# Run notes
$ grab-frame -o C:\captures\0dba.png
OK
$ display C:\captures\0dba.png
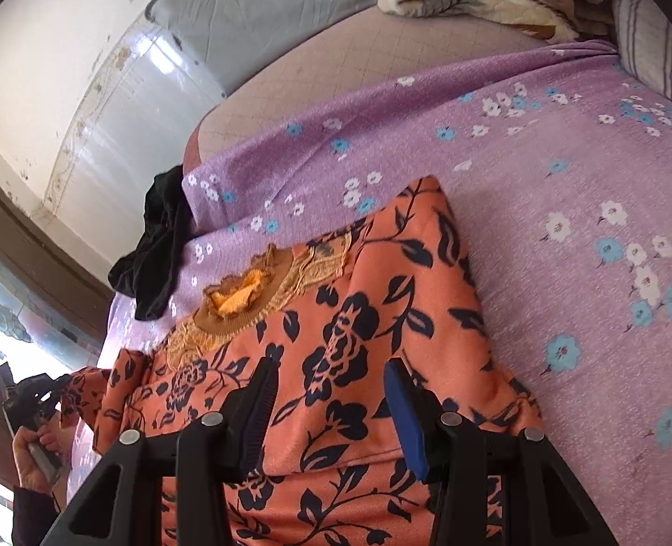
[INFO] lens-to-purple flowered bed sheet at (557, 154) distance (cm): 19.4
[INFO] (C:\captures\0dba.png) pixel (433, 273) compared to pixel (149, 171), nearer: pixel (433, 273)
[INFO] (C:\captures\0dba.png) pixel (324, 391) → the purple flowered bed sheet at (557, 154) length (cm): 28.4
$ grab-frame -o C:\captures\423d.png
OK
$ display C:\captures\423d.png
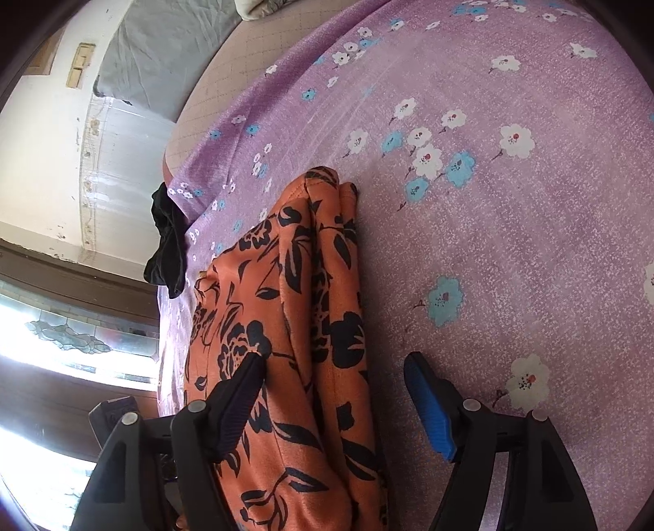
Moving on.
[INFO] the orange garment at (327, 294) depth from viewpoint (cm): 13.3
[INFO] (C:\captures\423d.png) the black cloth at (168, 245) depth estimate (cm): 58.4
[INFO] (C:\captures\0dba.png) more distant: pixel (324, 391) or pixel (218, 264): pixel (218, 264)
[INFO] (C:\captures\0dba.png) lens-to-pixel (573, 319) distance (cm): 12.6
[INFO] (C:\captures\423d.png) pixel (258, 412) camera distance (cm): 11.8
